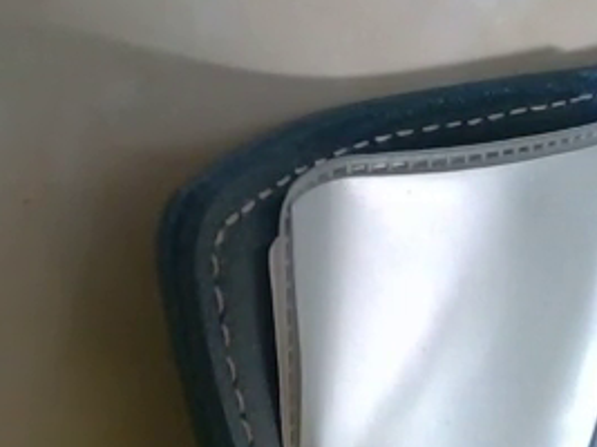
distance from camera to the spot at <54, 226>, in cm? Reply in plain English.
The z-distance from the camera to the spot at <54, 226> is 7.1cm.

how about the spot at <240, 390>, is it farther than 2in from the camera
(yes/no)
Yes.

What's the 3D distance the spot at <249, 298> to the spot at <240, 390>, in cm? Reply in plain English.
The distance of the spot at <249, 298> from the spot at <240, 390> is about 0.8cm.

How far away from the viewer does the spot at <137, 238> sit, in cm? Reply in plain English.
The range from the camera to the spot at <137, 238> is 7.6cm.

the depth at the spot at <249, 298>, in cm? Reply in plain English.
In camera coordinates, the spot at <249, 298> has a depth of 7.9cm.

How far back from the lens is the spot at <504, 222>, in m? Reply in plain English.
The spot at <504, 222> sits 0.098m from the camera.

